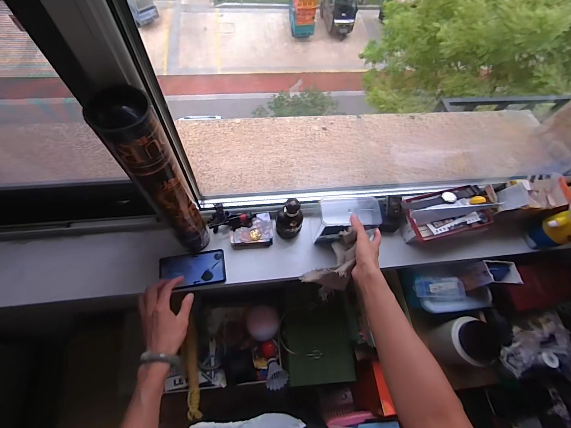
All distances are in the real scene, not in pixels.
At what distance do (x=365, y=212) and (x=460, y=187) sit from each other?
0.910 ft

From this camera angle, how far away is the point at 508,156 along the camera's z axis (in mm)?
778

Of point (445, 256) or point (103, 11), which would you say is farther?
point (445, 256)

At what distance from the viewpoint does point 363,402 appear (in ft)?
2.792

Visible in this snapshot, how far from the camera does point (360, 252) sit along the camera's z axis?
1.748 ft

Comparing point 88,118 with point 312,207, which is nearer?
point 88,118

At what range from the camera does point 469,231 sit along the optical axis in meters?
0.686

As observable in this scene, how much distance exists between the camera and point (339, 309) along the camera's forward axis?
0.839 meters

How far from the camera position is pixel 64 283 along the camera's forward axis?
0.602 m

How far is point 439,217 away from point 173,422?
0.924 meters

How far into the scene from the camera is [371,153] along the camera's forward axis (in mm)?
796

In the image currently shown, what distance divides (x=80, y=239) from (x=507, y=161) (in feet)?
3.577

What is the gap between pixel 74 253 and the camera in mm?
628

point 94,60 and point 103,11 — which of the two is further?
point 94,60

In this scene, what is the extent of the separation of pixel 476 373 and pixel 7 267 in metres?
1.069

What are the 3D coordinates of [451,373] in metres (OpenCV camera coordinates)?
(0.420, 0.404, 0.716)

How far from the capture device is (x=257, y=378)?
31.24 inches

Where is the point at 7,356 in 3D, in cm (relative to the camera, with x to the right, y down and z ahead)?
(-127.5, 65.6, 130.3)

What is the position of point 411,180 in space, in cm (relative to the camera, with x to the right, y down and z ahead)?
(33.6, -9.1, 75.9)

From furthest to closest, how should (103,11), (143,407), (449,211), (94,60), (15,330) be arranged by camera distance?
(15,330) > (449,211) > (143,407) > (94,60) > (103,11)

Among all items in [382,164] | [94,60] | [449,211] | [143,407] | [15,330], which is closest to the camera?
[94,60]

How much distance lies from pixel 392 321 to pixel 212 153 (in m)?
0.580

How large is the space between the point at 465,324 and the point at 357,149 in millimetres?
511
